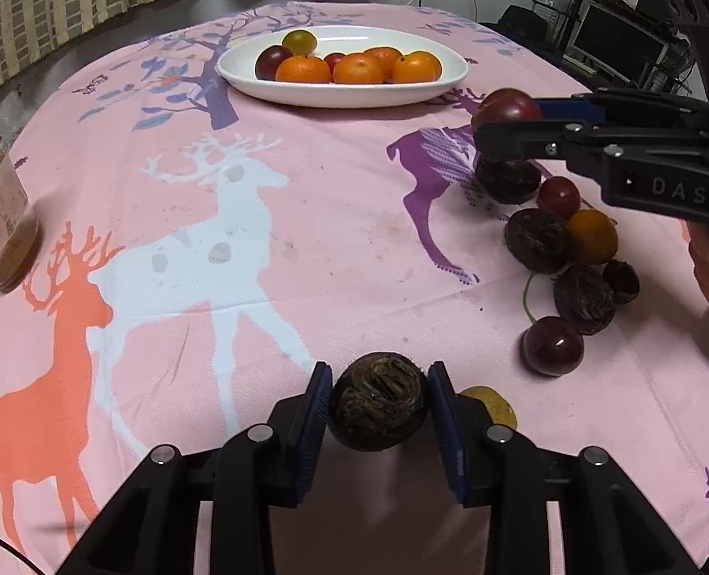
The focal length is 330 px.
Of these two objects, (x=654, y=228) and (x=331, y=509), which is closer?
(x=331, y=509)

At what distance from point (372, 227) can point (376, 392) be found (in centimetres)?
9.9

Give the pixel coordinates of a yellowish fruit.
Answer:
[496, 407]

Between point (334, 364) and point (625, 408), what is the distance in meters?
0.151

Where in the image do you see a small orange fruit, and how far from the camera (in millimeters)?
(592, 236), 153 millimeters

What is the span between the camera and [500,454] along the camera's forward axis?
6.4 cm

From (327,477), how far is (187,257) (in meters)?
0.128

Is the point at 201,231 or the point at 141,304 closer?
the point at 141,304

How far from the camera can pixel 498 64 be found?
37.0 cm

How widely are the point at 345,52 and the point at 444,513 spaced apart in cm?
44.6

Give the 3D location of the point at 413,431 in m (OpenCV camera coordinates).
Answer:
(0.020, 0.051, 0.107)

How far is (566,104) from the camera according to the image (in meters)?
0.125

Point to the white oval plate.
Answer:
(447, 73)

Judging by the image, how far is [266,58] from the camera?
0.239 meters

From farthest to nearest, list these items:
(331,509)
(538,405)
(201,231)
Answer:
(201,231) → (538,405) → (331,509)

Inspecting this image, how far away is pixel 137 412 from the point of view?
114 mm

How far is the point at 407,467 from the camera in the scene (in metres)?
0.111

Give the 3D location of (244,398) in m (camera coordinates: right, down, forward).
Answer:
(-0.045, 0.045, 0.123)

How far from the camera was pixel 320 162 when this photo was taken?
0.205 metres

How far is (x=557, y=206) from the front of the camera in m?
0.181

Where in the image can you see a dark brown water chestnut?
(381,399)
